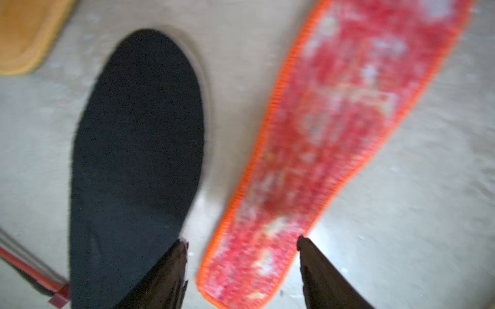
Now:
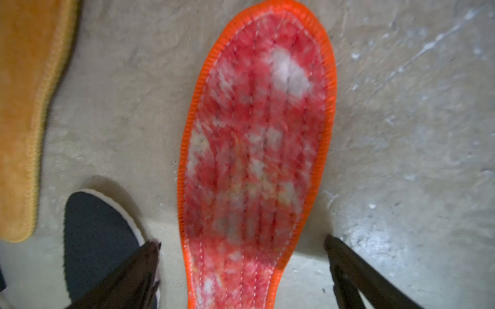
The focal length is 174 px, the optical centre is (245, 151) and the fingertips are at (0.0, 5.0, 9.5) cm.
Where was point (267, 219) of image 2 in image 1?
[358, 126]
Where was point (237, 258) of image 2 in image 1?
[308, 160]
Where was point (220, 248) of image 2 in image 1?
[296, 146]
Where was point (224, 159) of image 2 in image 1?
[343, 53]
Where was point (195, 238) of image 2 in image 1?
[278, 124]
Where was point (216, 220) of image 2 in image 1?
[308, 114]
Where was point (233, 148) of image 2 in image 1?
[356, 46]
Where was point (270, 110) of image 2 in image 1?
[405, 22]
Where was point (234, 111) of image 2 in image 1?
[372, 10]
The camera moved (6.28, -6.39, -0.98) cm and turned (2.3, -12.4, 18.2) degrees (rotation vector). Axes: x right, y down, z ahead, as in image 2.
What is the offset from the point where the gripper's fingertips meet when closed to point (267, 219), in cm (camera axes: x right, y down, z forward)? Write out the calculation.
In image 1: (358, 126)
Lens distortion: small
Without the rotation = (358, 126) rotated by (-2.3, 12.4, -18.2) degrees = (403, 83)
Parallax in x = 403 - 267 = 136 px
Pixels from centre = 403 - 245 = 158 px
Depth = (focal length * move right - pixels from centre * move ahead) / parallax = (174 * 6.28 - 158 * (-0.98)) / 136 = (1092.72 - (-154.84)) / 136 = 1247.56 / 136 = 9.2 cm
Right of the camera ≈ 1.2 cm
Down from the camera ≈ 3.3 cm
Offset = (right, down, depth) - fingertips = (1.2, 3.3, 9.2) - (0.0, 5.0, 9.5) = (1.2, -1.7, -0.3) cm
Would closing now pinch that exact spot? maybe
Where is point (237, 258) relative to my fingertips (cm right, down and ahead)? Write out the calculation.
In image 1: (308, 160)
Lens distortion: small
Without the rotation = (308, 160) rotated by (-2.3, 12.4, -18.2) degrees = (355, 139)
Parallax in y = 139 - 258 = -119 px
Pixels from centre = 139 - 151 = -12 px
Depth = (focal length * move down - pixels from centre * move ahead) / parallax = (174 * (-6.39) - (-12) * (-0.98)) / (-119) = (-1111.86 - 11.76) / (-119) = -1123.62 / (-119) = 9.4 cm
Right of the camera ≈ -0.5 cm
Down from the camera ≈ 5.4 cm
Offset = (right, down, depth) - fingertips = (-0.5, 5.4, 9.4) - (0.0, 5.0, 9.5) = (-0.5, 0.4, -0.1) cm
Would closing now pinch that exact spot? yes
